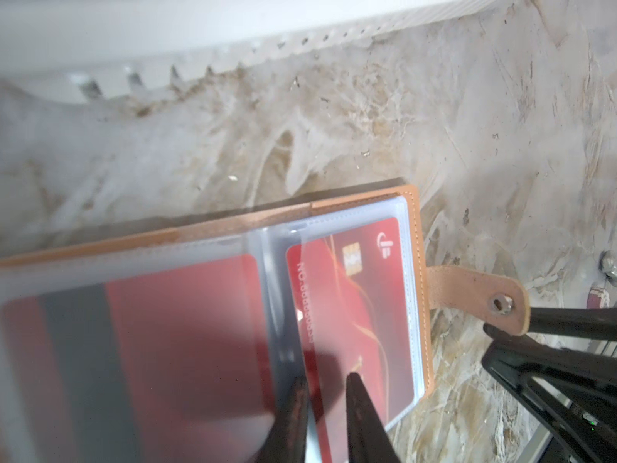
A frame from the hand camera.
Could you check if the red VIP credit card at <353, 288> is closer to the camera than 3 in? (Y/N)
N.
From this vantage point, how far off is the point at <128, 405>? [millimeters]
69
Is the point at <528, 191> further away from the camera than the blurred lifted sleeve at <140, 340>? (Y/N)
Y.
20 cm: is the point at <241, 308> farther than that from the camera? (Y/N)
N.
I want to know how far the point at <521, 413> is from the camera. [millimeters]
193
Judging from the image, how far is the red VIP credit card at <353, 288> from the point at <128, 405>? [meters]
0.074
